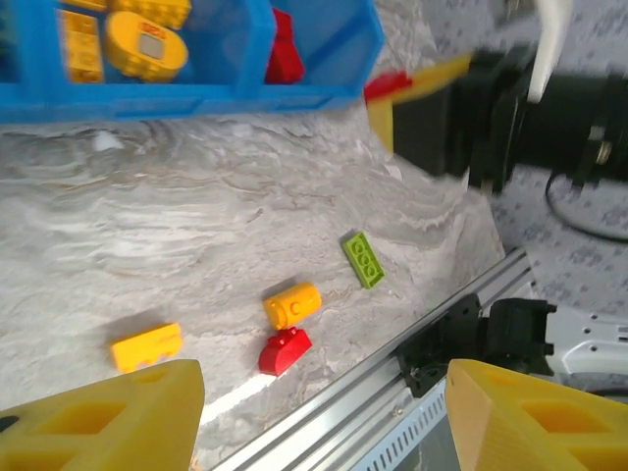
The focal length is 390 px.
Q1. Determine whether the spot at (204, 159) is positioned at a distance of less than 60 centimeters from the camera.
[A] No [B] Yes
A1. B

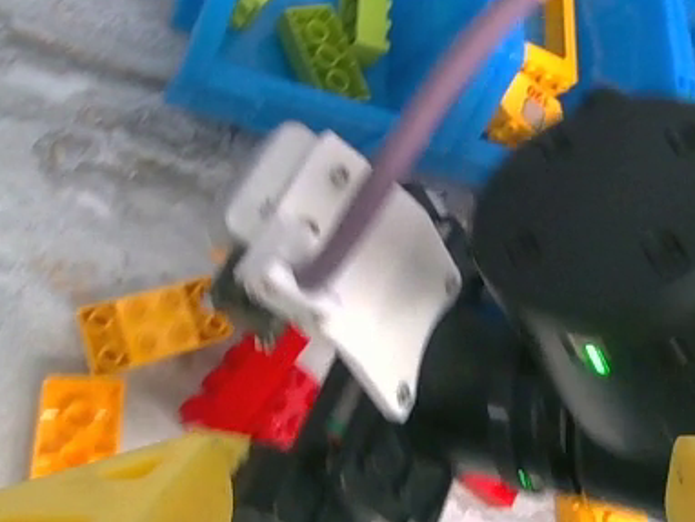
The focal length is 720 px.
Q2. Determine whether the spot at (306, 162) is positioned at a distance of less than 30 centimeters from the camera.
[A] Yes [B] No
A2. A

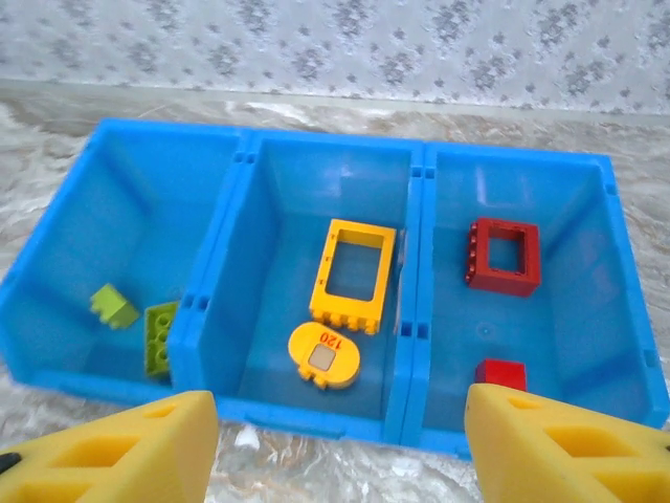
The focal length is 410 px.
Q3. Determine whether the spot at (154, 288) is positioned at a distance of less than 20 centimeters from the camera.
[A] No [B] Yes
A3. A

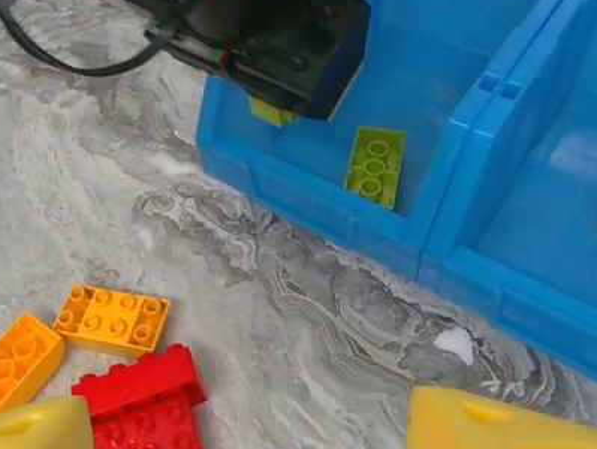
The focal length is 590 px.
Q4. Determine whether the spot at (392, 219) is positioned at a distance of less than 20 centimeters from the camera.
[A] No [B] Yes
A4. A

